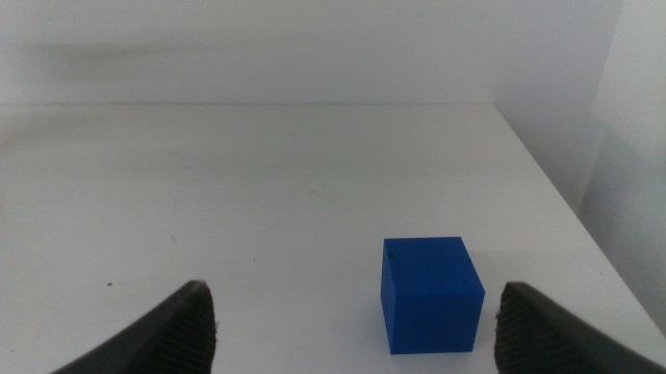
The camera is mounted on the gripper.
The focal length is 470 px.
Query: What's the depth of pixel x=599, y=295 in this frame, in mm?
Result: 320 millimeters
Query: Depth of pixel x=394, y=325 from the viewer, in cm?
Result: 26.7 centimeters
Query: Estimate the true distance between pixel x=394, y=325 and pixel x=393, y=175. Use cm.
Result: 22.3 centimeters
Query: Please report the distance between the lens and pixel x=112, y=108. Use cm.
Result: 62.7 centimeters
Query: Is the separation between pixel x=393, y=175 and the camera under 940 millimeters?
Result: yes
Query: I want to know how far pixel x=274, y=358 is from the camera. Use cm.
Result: 28.3 centimeters
